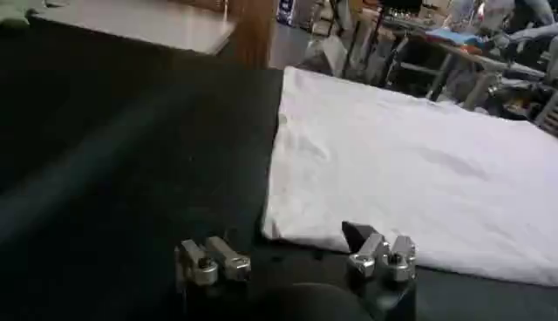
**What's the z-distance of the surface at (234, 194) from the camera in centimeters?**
around 27.7 centimeters

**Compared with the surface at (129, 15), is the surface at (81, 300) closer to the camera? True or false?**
true

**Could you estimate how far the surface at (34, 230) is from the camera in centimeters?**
around 20.0 centimeters

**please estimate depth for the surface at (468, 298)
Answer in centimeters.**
around 22.9 centimeters

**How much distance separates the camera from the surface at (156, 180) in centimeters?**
around 26.9 centimeters

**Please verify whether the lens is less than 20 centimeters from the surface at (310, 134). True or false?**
false

